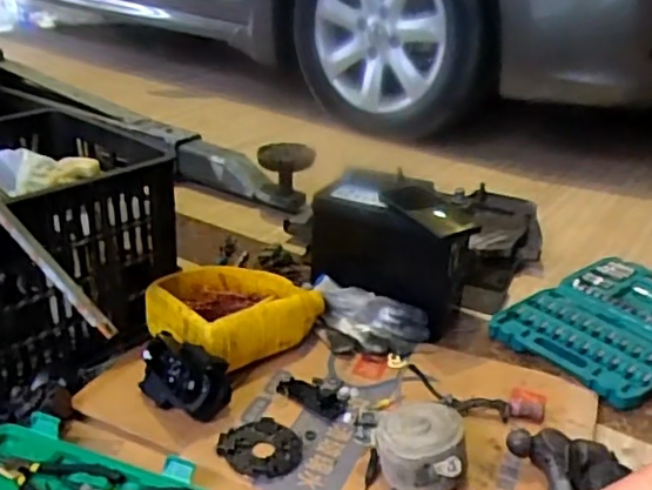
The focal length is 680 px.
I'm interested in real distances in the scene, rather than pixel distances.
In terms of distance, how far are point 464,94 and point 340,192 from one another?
3.252 feet

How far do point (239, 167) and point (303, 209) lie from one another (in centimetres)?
17.3

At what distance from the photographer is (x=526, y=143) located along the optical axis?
2025mm

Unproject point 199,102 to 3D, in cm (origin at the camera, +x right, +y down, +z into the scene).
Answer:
(-41.5, -46.5, 223.4)

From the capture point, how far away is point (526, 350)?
3.485 feet

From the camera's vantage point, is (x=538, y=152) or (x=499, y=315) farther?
(x=538, y=152)

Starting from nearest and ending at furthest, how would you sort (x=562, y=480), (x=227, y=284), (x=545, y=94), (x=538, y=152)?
1. (x=562, y=480)
2. (x=227, y=284)
3. (x=545, y=94)
4. (x=538, y=152)

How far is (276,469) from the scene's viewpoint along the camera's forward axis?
31.60 inches

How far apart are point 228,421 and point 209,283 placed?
0.233 m

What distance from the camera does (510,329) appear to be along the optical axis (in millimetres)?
1097

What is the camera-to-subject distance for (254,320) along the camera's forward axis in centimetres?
92.5

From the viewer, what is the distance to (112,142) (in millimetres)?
1071

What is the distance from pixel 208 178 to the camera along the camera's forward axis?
4.986 feet

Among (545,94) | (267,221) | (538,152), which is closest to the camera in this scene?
(267,221)

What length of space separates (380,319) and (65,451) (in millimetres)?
481

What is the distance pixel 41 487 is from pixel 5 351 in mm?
204

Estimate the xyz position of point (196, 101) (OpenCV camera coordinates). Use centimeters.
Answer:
(-42.4, -47.0, 224.2)

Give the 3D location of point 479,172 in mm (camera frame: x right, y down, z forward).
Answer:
(426, -202, 1893)

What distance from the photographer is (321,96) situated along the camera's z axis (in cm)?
193.0

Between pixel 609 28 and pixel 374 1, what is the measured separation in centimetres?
59.4

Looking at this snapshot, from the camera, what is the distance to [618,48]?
1.688 metres

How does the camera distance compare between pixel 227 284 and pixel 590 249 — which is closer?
pixel 227 284

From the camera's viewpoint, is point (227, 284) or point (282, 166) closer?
point (227, 284)
